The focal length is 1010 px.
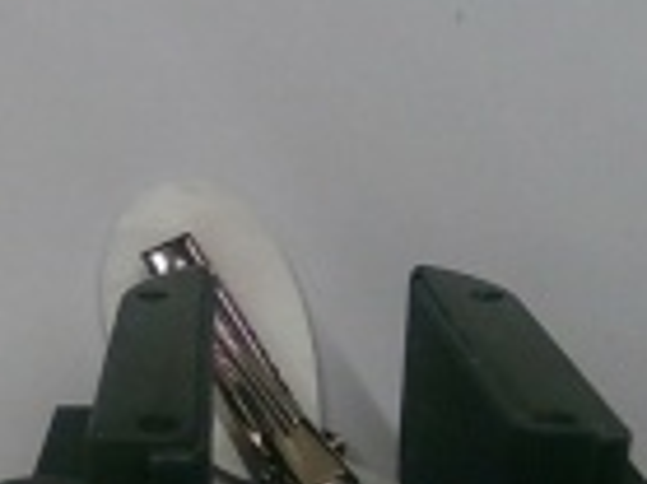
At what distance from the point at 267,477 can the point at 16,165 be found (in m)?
0.05

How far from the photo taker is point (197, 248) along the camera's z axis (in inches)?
4.81

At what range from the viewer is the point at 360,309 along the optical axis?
122mm

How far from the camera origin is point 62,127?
0.13m

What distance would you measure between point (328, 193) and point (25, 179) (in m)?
0.04

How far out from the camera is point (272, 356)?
11.6 centimetres

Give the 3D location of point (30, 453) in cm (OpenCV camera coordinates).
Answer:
(-3.2, 2.3, 10.8)

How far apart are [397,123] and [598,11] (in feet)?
0.12

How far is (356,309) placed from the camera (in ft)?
0.40

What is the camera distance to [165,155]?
0.429ft

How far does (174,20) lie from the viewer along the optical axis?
0.471 ft

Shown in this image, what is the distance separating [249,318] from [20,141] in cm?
4.0

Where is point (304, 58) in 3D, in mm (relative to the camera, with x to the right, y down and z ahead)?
(-3, -25, 142)

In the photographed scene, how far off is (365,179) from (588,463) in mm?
68

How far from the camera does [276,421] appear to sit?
0.11m

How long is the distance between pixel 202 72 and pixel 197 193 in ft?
0.07

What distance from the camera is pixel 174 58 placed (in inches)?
5.50

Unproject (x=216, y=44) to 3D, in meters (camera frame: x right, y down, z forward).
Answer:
(-0.015, -0.028, 0.142)
